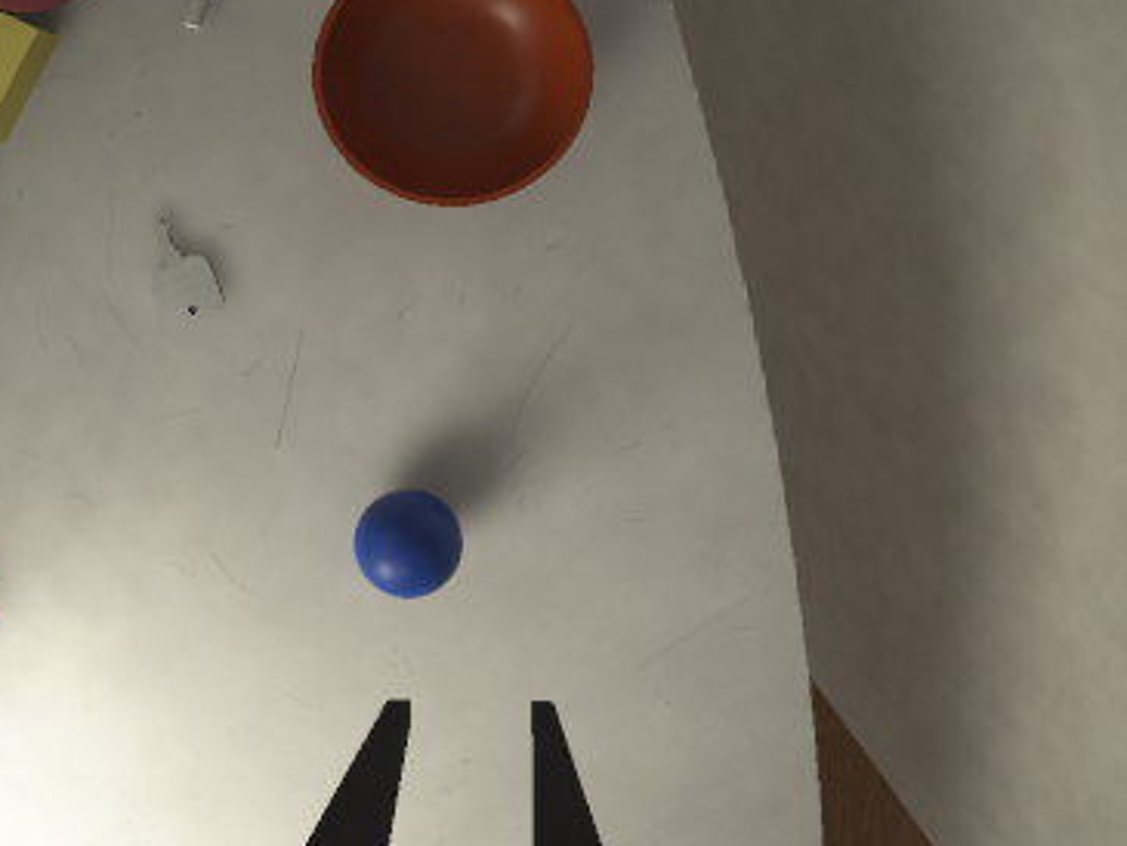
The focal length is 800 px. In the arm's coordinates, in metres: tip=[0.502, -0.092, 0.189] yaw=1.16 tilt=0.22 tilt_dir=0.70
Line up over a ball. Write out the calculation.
Ball: at (409, 544)
Going straight down, the gripper lands at: (402, 365)
Error right in the image ≈ -0.004 m
Error up in the image ≈ -0.062 m
Image right, in the arm's axes = (cos(yaw), sin(yaw)) = (cos(1.16), sin(1.16)) = (0.399, 0.917)
Image up, in the arm's axes = (-sin(yaw), cos(yaw)) = (-0.917, 0.399)
Move = error right × image right + error up × image up = -0.004 × (0.399, 0.917) + (-0.062) × (-0.917, 0.399) = (0.055, -0.028) m
Goal = tip + move = (0.502, -0.092) + (0.055, -0.028) = (0.557, -0.120) m
Distance to move = √(0.055² + (-0.028)²) = 0.062 m
Lined up before the move (within 0.02 m)? 0.062 ≥ 0.02, so no
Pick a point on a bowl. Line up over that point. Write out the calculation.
Bowl: at (452, 72)
Going straight down, the gripper lands at: (402, 365)
Error right in the image ≈ 0.024 m
Error up in the image ≈ 0.122 m
Image right, in the arm's axes = (cos(yaw), sin(yaw)) = (cos(1.16), sin(1.16)) = (0.399, 0.917)
Image up, in the arm's axes = (-sin(yaw), cos(yaw)) = (-0.917, 0.399)
Move = error right × image right + error up × image up = 0.024 × (0.399, 0.917) + 0.122 × (-0.917, 0.399) = (-0.102, 0.071) m
Goal = tip + move = (0.502, -0.092) + (-0.102, 0.071) = (0.400, -0.021) m
Distance to move = √((-0.102)² + 0.071²) = 0.124 m
Lined up before the move (within 0.02 m)? 0.124 ≥ 0.02, so no
